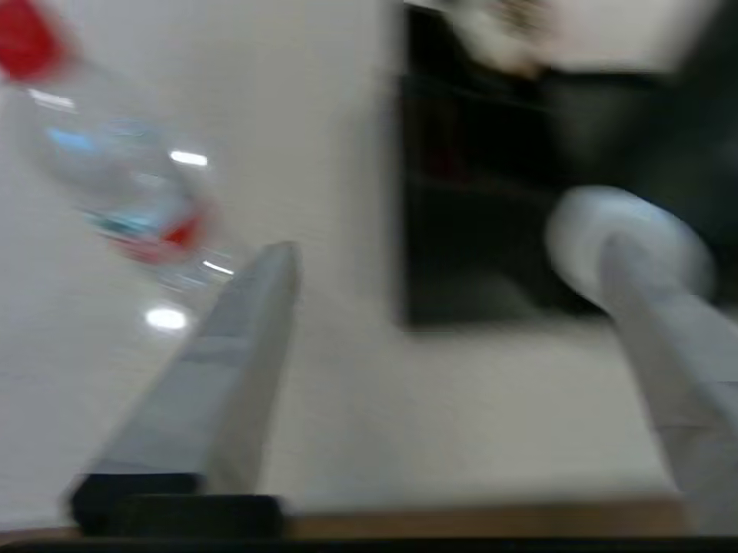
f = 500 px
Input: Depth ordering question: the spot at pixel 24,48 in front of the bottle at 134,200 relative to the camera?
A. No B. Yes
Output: B. Yes
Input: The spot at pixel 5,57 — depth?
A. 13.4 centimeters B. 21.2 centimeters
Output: B. 21.2 centimeters
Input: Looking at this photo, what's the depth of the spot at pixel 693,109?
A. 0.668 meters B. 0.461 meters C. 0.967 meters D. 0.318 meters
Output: D. 0.318 meters
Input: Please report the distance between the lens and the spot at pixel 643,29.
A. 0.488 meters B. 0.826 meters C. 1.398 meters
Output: A. 0.488 meters
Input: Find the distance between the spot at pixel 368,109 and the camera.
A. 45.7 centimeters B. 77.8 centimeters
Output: A. 45.7 centimeters
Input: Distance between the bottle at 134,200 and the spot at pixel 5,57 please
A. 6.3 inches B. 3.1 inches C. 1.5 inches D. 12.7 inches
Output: B. 3.1 inches
